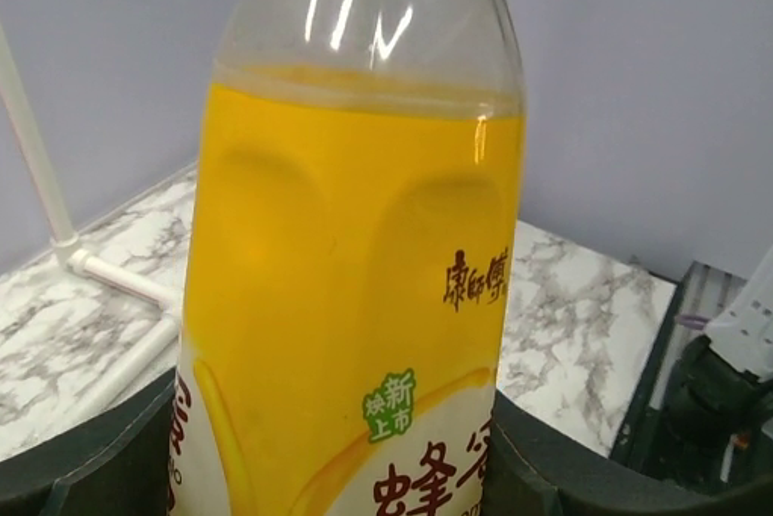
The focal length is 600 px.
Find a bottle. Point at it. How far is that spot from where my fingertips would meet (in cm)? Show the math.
Where the fingertips would meet: at (323, 371), depth ≈ 14.9 cm
Bottle: at (363, 144), depth ≈ 7.5 cm
Forward = object depth - fingertip depth = 7.5 - 14.9 = -7.4 cm
Right of the fingertips ≈ 0.8 cm
Down from the fingertips ≈ -3.8 cm
Straight-line distance = √(forward² + right² + down²) = √((-7.4)² + 0.8² + (-3.8)²) = 8.4 cm
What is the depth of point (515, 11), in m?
0.78
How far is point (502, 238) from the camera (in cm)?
8.8
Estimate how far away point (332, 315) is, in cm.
8.0
